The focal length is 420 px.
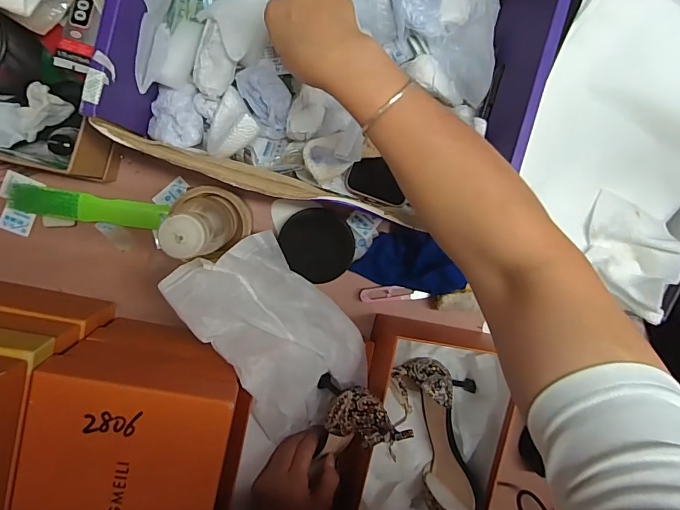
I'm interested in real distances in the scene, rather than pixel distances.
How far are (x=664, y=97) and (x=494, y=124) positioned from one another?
0.739ft

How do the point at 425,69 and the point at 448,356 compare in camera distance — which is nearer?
the point at 425,69

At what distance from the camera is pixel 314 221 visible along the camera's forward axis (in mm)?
527

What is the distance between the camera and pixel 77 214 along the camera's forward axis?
1.603ft

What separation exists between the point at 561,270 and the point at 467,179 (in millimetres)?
85

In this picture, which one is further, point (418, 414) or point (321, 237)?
point (418, 414)

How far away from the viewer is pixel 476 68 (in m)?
0.482

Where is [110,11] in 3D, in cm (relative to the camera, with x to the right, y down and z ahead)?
(-19.9, -21.2, 34.2)

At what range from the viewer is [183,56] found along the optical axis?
444mm

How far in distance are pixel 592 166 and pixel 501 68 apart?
172mm

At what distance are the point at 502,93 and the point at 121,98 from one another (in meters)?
0.398

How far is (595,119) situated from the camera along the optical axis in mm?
508

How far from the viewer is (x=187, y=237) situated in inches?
13.41

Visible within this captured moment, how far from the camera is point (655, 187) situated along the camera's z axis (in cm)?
52.6

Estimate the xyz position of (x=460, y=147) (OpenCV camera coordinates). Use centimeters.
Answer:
(8.5, -7.7, 29.6)

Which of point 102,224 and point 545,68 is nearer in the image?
point 545,68

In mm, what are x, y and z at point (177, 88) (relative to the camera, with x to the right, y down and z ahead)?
(-182, -187, 450)

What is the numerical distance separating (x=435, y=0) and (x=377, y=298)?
1.174ft

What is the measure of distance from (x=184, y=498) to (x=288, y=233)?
0.980 feet

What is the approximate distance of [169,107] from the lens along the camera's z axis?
441mm

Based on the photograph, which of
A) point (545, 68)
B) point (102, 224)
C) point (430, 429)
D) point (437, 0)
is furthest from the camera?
point (430, 429)

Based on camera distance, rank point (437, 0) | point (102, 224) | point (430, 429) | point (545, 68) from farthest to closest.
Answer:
point (430, 429), point (102, 224), point (437, 0), point (545, 68)

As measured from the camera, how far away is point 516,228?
0.958 feet
